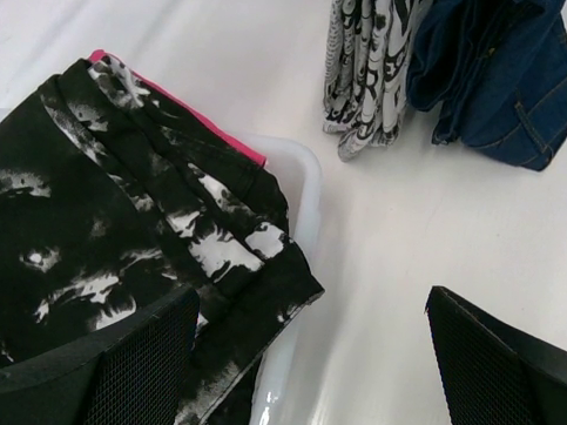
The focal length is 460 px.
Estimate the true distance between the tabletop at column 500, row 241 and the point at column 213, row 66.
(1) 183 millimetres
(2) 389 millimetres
(2) 389 millimetres
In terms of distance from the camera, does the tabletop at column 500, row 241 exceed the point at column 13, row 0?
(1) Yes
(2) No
(2) No
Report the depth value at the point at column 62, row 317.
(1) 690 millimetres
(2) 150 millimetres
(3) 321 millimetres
(3) 321 millimetres
